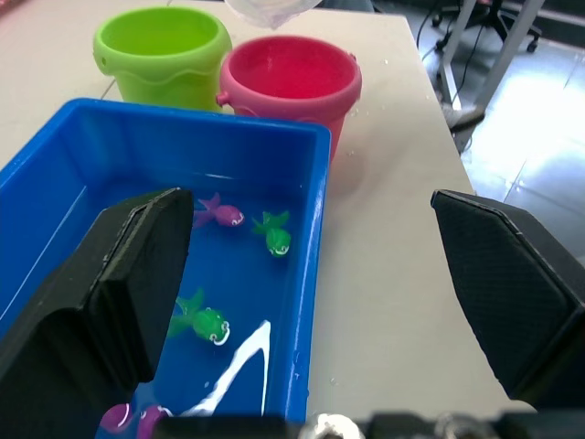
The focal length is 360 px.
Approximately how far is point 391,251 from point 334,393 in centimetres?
11.9

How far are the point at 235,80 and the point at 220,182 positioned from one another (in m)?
0.077

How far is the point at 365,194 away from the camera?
32.4 cm

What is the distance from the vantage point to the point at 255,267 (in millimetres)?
252

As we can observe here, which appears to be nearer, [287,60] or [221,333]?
[221,333]

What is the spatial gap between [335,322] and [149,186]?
0.605ft

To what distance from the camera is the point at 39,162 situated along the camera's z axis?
0.753 feet

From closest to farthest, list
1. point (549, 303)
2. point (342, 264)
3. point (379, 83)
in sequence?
point (549, 303) < point (342, 264) < point (379, 83)

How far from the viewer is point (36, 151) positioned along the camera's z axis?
22.6 centimetres

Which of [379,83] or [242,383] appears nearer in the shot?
[242,383]

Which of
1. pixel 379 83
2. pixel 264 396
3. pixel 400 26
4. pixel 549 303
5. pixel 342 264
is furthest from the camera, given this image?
pixel 400 26

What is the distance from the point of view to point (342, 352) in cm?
22.2

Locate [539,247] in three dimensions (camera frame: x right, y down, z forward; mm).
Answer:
(45, 5, 65)

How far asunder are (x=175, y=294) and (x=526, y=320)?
0.072m

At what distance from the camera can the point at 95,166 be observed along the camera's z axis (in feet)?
0.906

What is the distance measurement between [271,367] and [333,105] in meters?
0.182

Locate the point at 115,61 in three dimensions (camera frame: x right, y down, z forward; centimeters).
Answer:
(-14.2, -12.5, 28.5)

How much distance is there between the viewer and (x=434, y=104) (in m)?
0.434

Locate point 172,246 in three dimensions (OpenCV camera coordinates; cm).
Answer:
(-2.7, 0.6, 8.0)

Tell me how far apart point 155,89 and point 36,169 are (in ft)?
0.381

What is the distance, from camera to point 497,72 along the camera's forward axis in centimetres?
132.3

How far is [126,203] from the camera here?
0.074 metres

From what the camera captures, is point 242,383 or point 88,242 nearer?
point 88,242
